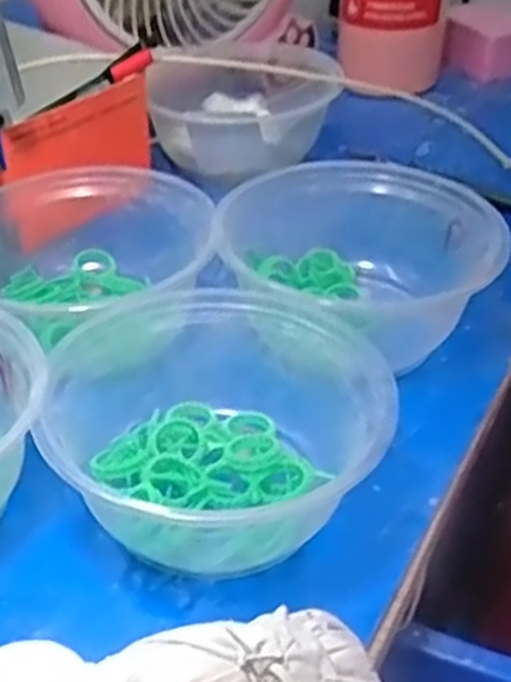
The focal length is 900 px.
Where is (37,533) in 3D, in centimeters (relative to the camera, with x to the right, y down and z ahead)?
(-9.0, 8.0, 36.0)

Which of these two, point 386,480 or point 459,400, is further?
point 459,400

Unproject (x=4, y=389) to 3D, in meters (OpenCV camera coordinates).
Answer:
(-0.111, 0.021, 0.388)

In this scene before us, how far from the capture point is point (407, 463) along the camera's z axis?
394 millimetres

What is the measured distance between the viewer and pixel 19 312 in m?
0.381

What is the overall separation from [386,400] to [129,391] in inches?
4.70

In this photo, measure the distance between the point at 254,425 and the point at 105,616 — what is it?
0.111m

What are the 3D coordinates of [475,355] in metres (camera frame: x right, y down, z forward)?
(0.109, 0.008, 0.463)

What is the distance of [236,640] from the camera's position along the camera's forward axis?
10.57 inches

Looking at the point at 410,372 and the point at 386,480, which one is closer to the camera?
the point at 386,480

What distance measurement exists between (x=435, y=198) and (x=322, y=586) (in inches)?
8.70

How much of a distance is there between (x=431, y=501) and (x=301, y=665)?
126 mm

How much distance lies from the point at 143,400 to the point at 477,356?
0.172m

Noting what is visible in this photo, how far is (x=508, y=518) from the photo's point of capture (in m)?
0.992

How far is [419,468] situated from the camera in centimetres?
39.2

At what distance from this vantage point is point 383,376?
0.350 m

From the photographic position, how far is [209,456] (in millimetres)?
373

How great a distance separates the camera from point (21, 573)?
0.341m

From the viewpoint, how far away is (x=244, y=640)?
26.8cm

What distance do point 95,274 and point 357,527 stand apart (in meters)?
0.216
